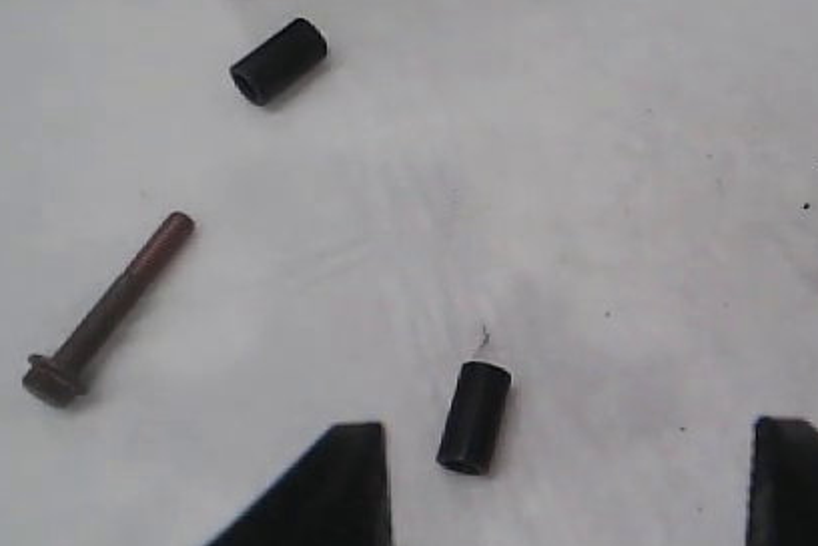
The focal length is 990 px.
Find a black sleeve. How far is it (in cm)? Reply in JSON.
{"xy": [478, 416], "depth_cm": 31.8}
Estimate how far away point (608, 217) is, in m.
0.374
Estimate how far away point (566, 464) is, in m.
0.331
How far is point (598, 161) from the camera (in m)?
0.384
